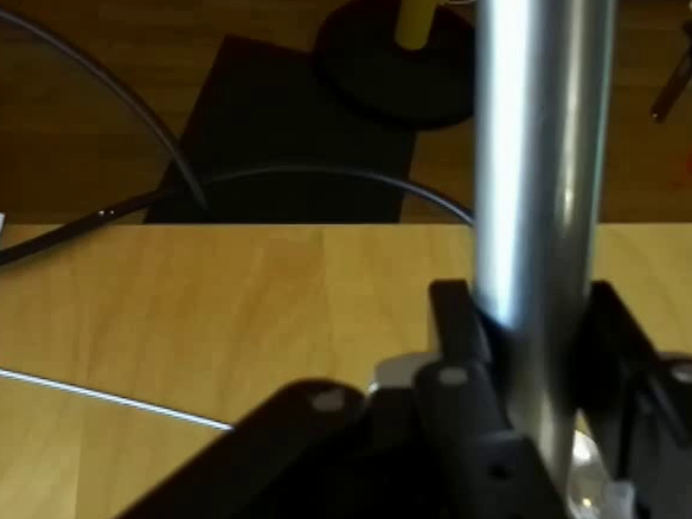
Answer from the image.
<question>At what distance from the camera does the surface at [536, 493] appear? Round it. Answer in a sentence.</question>
<answer>The surface at [536, 493] has a depth from the camera of 9 cm.</answer>
<question>How much distance separates the camera from the surface at [59, 383]? Round it. Answer in a sentence.</question>
<answer>The camera sees the surface at [59, 383] at a depth of 41 cm.</answer>
<question>The surface at [251, 443] and the surface at [286, 140]: which one is nearer to the camera? Answer in a sentence.</question>
<answer>Between the surface at [251, 443] and the surface at [286, 140], the one that comes first in depth is the surface at [251, 443].</answer>
<question>In three-dimensional space, how far apart are the surface at [165, 330] and the surface at [373, 337]? Round it. Answer in a sentence.</question>
<answer>The surface at [165, 330] and the surface at [373, 337] are 10 cm apart.</answer>
